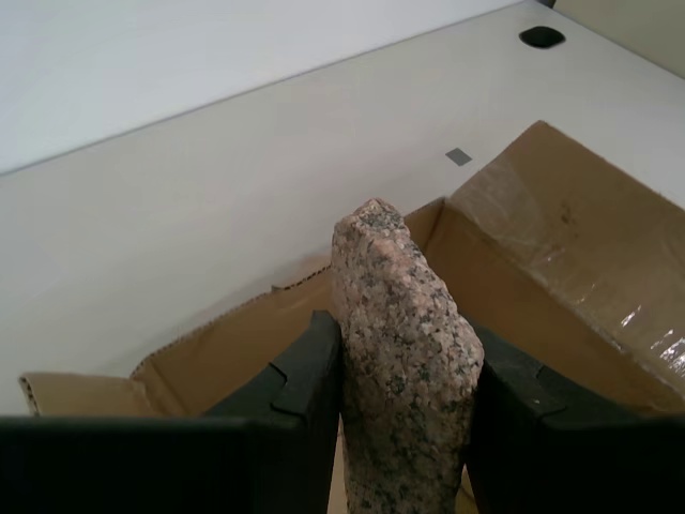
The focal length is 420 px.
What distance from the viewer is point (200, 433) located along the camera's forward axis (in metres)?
0.035

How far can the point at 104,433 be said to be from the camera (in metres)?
0.035

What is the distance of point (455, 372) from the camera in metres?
0.073

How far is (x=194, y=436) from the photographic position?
35 millimetres
